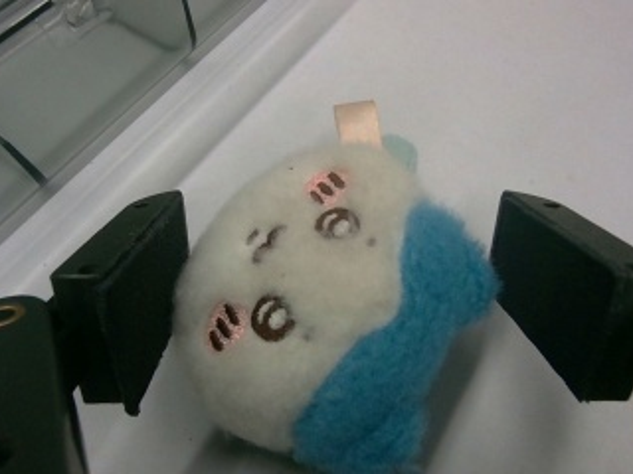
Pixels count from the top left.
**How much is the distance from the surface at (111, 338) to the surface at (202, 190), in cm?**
6.1 cm

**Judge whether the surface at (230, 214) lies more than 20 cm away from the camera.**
No

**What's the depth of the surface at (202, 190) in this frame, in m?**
0.120 m

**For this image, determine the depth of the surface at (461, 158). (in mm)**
126 mm

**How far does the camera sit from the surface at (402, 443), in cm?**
7.5 cm

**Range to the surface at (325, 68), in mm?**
139 mm

